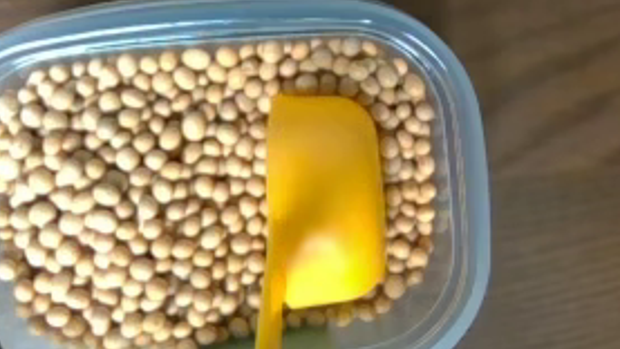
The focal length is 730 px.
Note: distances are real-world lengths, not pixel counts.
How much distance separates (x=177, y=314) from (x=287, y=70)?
0.08 meters

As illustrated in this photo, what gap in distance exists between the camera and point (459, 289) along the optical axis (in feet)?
0.74

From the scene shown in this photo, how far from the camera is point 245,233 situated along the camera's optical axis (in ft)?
0.76

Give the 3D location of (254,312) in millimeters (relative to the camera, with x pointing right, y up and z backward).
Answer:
(-17, -43, -235)

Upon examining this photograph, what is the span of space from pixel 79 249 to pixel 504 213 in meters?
0.16

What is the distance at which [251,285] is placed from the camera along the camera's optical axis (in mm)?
233

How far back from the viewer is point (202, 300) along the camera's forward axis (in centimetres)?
23.0

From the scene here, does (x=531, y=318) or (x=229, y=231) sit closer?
(x=229, y=231)

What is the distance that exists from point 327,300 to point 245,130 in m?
0.06

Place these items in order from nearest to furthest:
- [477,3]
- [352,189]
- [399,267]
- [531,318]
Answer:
[352,189], [399,267], [477,3], [531,318]

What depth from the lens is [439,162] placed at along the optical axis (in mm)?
228

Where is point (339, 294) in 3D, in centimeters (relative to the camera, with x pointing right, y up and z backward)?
(0.9, -3.4, -21.6)

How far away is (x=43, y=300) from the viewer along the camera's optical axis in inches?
9.10

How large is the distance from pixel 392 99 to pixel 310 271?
5.9 cm

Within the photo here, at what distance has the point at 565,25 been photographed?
28.4cm

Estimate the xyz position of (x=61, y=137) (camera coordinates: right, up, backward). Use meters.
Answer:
(-0.074, 0.012, -0.223)

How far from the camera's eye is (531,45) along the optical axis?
0.28 metres

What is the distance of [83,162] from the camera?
0.22m

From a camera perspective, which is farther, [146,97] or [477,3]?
[477,3]

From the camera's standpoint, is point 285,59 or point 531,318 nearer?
point 285,59

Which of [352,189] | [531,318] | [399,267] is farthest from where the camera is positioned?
[531,318]

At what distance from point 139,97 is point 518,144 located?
153 mm

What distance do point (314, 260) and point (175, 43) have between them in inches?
3.00
